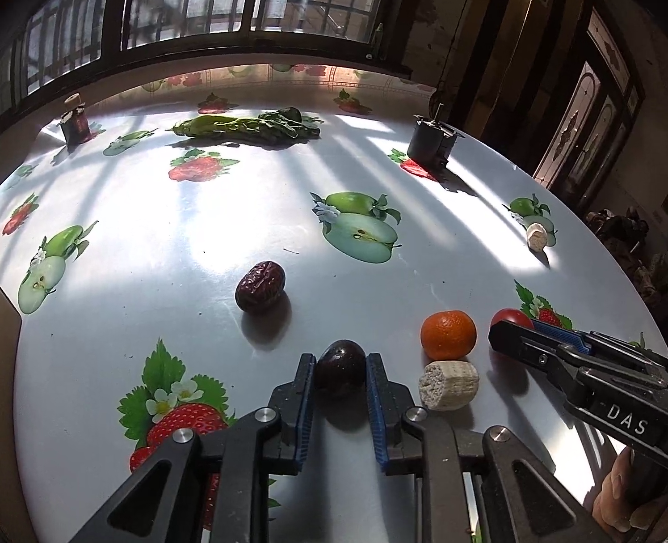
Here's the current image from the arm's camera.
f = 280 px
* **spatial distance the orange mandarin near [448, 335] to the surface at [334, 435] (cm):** 7.2
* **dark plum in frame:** True
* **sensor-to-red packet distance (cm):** No red packet in this image
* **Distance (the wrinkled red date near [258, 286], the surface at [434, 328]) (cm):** 9.0
